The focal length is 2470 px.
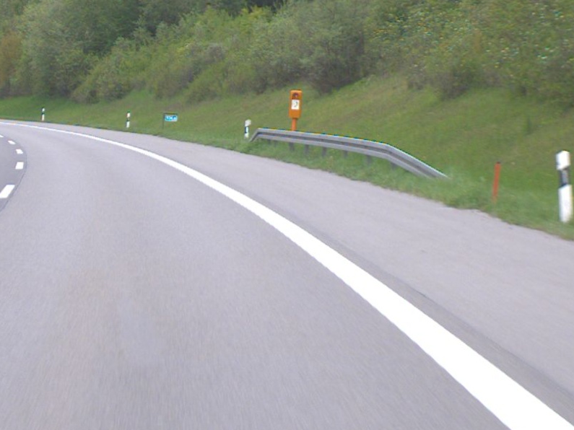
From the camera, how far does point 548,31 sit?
72.6 meters

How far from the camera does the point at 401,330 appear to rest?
1682 centimetres

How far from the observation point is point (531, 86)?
7348cm

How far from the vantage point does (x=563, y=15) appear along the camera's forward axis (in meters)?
73.4

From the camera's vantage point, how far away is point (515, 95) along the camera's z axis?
79.1 meters

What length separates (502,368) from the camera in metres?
14.4

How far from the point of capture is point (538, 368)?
1445cm

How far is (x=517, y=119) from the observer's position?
2699 inches

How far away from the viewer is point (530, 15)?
7654 cm
